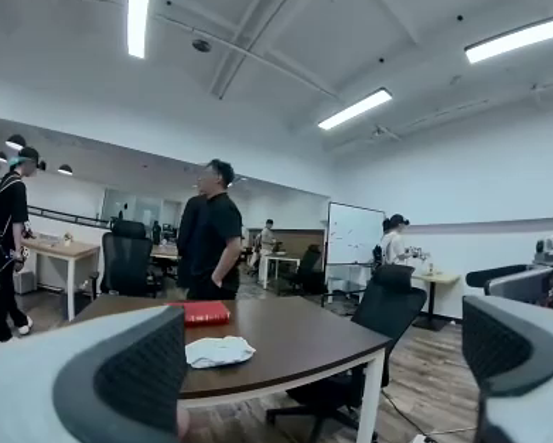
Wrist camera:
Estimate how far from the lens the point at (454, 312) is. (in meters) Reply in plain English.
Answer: Around 2.42 m.
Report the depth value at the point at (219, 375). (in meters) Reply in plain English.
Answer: Somewhere near 0.57 m.
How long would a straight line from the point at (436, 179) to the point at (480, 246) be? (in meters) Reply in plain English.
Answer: Straight line: 1.30 m.
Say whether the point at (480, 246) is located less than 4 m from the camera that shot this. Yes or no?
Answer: yes
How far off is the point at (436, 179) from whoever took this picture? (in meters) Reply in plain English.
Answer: 2.79 m, roughly.
